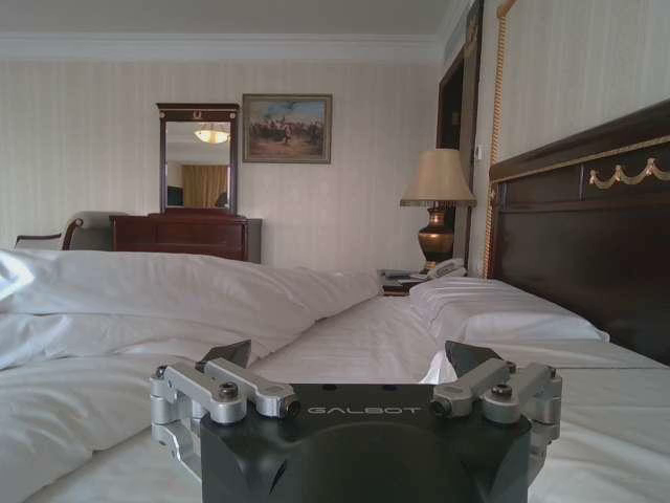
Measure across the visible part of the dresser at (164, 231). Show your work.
Physical size ≈ 120.0 cm
Endpoints: (112, 227), (259, 239)
Apparent size = √((259 − 112)² + (239 − 227)²) = 147 px
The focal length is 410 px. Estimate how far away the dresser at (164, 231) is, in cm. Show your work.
Depth = focal length × physical size / apparent size = 410 × 120.0 / 147 = 334.7 cm
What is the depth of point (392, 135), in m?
3.605
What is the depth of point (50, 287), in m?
0.614
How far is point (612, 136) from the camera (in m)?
1.011
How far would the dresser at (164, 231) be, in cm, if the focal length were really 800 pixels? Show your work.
Depth = focal length × physical size / apparent size = 800 × 120.0 / 147 = 653.1 cm
